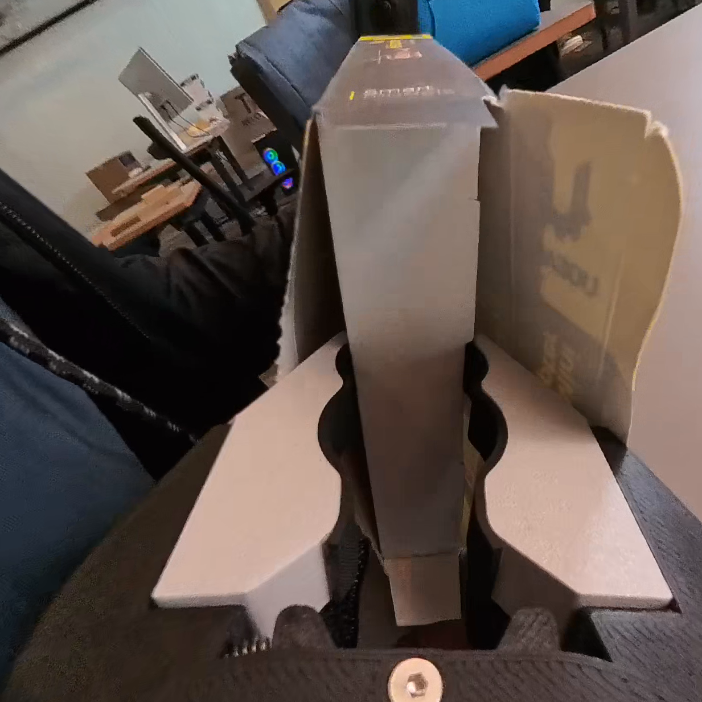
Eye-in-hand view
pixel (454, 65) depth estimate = 127 mm
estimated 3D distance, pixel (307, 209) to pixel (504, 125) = 48 mm
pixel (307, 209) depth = 111 mm
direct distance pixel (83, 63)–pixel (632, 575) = 7008 mm
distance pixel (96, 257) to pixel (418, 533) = 261 mm
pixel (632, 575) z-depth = 60 mm
